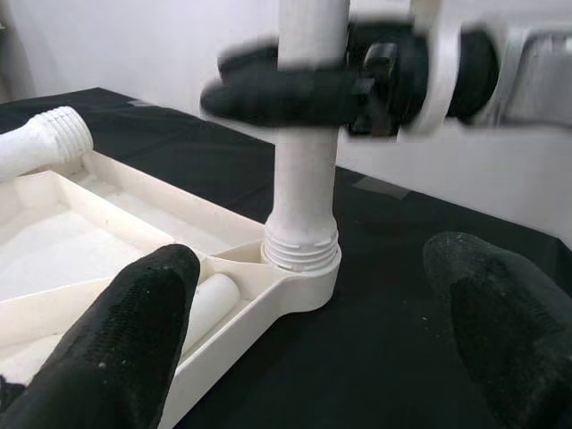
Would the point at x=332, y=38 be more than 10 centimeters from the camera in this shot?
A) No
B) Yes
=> B
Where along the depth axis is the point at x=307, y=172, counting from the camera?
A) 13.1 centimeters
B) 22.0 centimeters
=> B
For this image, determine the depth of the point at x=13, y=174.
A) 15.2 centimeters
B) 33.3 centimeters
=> B
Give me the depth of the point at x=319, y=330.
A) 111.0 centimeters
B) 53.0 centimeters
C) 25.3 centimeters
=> C
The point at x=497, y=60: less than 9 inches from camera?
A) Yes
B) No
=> A
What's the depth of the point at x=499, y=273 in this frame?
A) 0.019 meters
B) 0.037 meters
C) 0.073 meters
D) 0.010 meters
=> C
